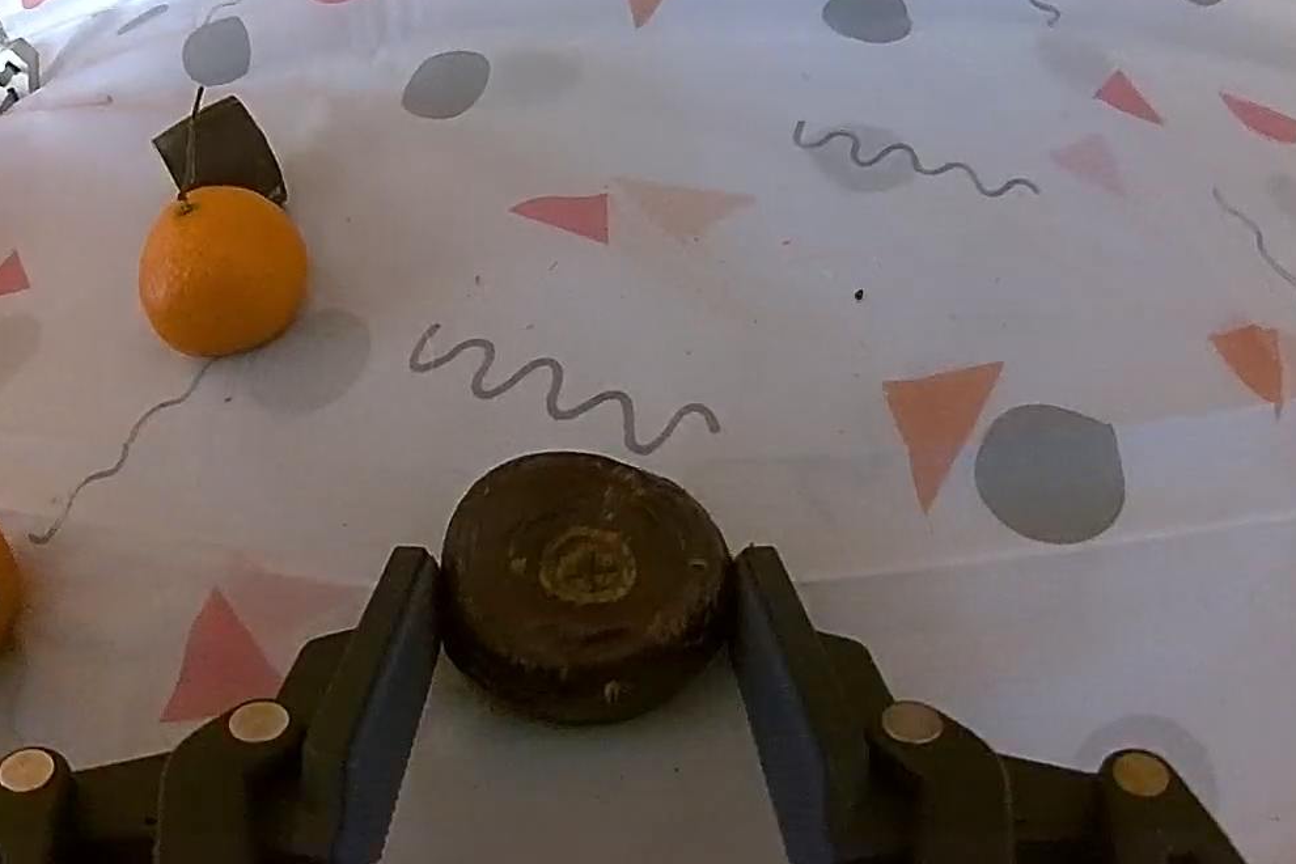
Determine the physical width of the dark brown round disc located at (588,576). (in m) 0.039 meters
What depth would a depth sensor at the camera report for the dark brown round disc located at (588,576)? (in m) 0.106 meters
